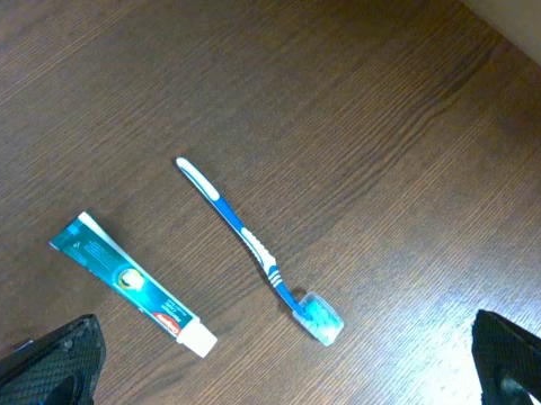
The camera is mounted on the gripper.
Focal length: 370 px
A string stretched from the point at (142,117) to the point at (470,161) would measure 11.6 inches.
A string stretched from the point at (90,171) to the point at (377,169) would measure 9.6 inches.
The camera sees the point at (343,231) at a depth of 11.9 inches.
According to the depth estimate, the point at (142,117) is 12.6 inches from the camera.
